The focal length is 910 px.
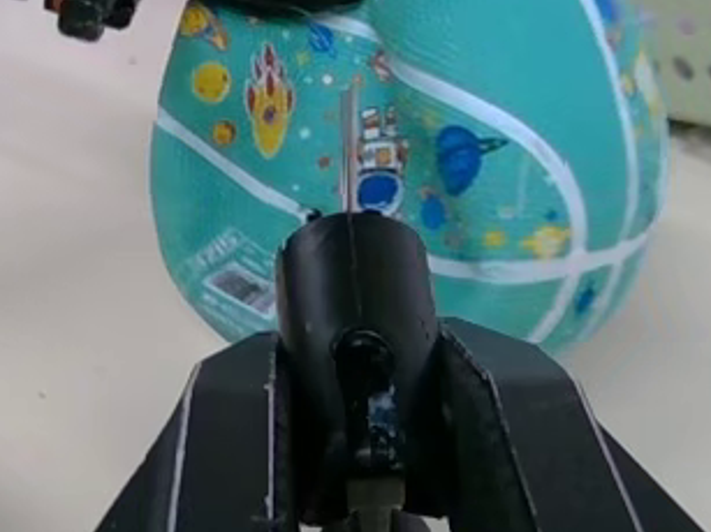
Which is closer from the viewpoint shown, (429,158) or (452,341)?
(452,341)

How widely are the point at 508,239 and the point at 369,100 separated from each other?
66 millimetres

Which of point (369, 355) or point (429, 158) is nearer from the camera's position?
point (369, 355)

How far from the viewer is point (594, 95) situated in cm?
25.5

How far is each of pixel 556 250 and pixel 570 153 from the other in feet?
0.088

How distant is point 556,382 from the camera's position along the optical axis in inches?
3.17

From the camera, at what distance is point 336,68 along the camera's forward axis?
0.285m

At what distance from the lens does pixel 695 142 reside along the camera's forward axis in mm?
525

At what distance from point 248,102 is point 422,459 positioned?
0.217 metres

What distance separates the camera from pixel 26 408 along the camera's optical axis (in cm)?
29.7

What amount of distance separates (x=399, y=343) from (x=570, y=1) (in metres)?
0.194

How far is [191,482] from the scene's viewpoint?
0.069 m

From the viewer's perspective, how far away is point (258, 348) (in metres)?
0.092

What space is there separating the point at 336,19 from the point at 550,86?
0.072 metres

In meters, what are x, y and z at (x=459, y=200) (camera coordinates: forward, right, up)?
(0.263, 0.029, 0.019)

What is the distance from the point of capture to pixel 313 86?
0.936 feet

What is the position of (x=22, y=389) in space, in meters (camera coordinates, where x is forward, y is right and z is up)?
(0.305, -0.116, -0.043)

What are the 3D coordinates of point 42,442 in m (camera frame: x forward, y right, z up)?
(0.285, -0.102, -0.058)

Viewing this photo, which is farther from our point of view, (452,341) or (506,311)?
(506,311)

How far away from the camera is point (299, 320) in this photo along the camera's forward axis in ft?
0.305
